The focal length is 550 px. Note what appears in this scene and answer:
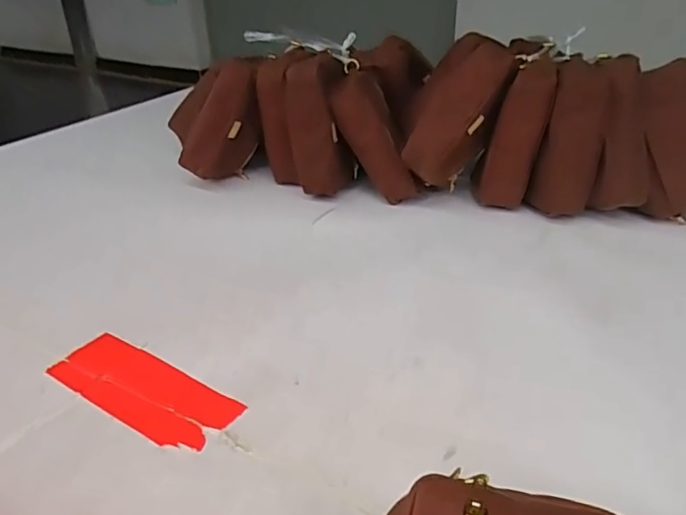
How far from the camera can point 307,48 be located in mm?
881

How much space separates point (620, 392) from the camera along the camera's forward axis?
1.587 ft

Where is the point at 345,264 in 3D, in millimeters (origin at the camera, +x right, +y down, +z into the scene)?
(3, 8, 678)

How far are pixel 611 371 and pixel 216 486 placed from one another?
352 millimetres

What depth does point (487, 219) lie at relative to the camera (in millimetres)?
774

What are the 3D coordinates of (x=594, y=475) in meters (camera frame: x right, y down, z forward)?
(0.183, 0.159, 0.404)

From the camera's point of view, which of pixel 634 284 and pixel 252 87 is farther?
pixel 252 87

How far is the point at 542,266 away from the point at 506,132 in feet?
0.696

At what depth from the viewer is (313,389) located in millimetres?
490

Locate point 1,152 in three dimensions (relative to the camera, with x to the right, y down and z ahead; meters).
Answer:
(-0.723, -0.223, 1.171)

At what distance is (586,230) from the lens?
2.421 ft

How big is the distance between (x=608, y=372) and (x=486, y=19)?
2267mm

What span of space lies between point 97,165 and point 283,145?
697mm

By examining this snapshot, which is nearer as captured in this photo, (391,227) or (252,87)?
(391,227)

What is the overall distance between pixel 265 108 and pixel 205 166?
13.5 cm

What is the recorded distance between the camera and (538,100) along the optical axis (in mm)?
726

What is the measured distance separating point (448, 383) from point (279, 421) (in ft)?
0.497

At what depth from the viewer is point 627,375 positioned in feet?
1.640

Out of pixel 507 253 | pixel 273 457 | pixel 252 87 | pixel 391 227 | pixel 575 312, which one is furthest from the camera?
pixel 252 87

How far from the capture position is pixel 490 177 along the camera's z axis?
0.791m

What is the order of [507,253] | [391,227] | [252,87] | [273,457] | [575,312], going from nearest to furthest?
[273,457], [575,312], [507,253], [391,227], [252,87]

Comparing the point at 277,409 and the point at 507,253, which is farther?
the point at 507,253

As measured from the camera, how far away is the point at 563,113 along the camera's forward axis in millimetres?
721
